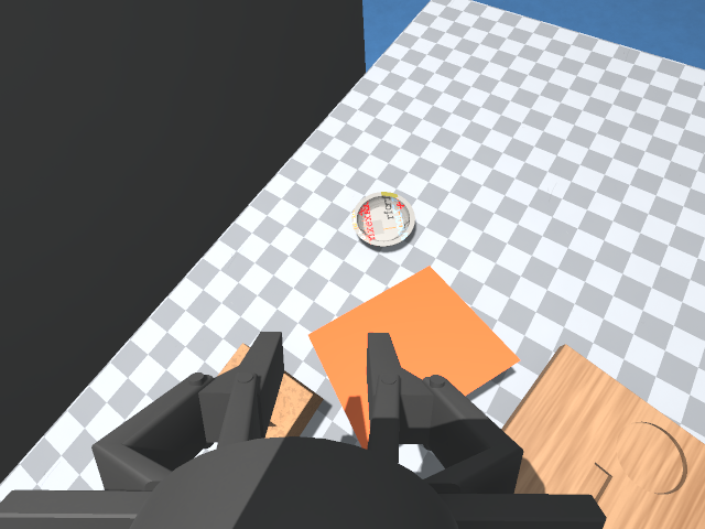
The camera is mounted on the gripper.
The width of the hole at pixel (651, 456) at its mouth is 44 millimeters.
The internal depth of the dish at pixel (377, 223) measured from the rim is 10 millimeters.
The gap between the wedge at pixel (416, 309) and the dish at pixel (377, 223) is 31 millimeters.
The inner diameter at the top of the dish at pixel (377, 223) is 50 millimeters.
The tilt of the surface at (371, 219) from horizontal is 1 degree.
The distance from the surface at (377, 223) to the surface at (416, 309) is 94 millimeters.
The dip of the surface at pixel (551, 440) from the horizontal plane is 0 degrees.
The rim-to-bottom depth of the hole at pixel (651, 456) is 4 millimeters.
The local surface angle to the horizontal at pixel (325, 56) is 90 degrees.
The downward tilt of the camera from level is 66 degrees.
